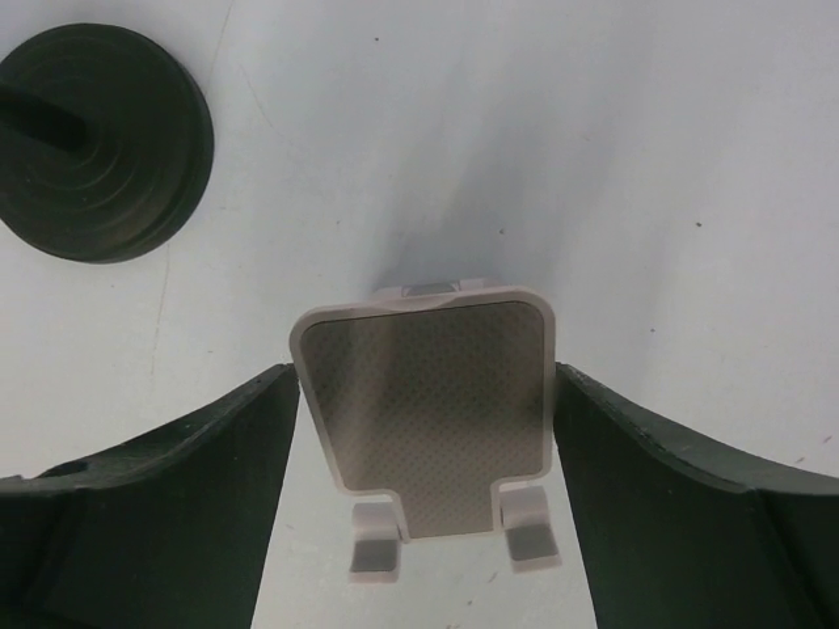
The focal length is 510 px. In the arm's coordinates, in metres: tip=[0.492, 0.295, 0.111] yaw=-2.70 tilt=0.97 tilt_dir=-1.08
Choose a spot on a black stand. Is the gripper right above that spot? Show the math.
Black stand: at (106, 125)
Spot straight below the gripper: (421, 376)
Error right in the picture ≈ -0.149 m
Error up in the picture ≈ 0.113 m
Picture right, in the arm's axes = (cos(yaw), sin(yaw)) = (cos(-2.70), sin(-2.70)) = (-0.904, -0.427)
Picture up, in the arm's axes = (-sin(yaw), cos(yaw)) = (0.427, -0.904)
Move = error right · picture right + error up · picture up = -0.149 · (-0.904, -0.427) + 0.113 · (0.427, -0.904) = (0.183, -0.039) m
Target = tip + move = (0.492, 0.295) + (0.183, -0.039) = (0.675, 0.256) m
Length of the move = √(0.183² + (-0.039)²) = 0.187 m
Lined up (within 0.02 m)? 0.187 ≥ 0.02, so no
